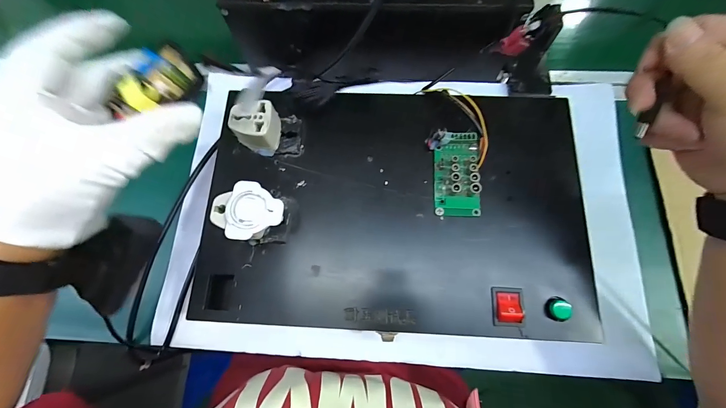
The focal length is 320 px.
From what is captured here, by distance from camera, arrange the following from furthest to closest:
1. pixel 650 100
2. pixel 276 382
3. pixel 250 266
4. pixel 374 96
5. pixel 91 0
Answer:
pixel 91 0 → pixel 374 96 → pixel 250 266 → pixel 276 382 → pixel 650 100

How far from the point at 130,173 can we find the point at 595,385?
74.0 cm

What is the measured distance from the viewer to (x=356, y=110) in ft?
1.134

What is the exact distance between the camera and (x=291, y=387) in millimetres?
247

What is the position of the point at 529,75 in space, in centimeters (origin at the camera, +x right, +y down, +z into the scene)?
(19.9, -15.4, 38.5)

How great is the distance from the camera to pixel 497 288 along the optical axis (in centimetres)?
27.3

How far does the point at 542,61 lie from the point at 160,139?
418mm

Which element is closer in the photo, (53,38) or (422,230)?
(53,38)

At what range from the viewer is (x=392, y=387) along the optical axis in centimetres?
27.6

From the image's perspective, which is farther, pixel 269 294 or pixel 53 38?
pixel 269 294

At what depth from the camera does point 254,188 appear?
26.0cm

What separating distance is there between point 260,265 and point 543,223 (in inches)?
10.14

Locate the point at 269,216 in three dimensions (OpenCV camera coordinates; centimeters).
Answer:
(-7.5, 1.0, 25.6)

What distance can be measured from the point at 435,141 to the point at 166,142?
0.717 feet

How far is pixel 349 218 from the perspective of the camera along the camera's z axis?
29.4cm

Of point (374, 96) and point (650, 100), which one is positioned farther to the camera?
point (374, 96)

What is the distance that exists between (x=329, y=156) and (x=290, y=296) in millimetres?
137

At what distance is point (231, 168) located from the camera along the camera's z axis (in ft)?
1.017

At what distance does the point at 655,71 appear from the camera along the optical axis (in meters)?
0.193

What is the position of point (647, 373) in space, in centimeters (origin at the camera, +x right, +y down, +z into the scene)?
(25.6, 15.3, 28.9)

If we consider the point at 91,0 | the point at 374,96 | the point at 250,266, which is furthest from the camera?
the point at 91,0

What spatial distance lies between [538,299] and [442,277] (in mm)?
82

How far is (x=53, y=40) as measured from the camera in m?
0.159
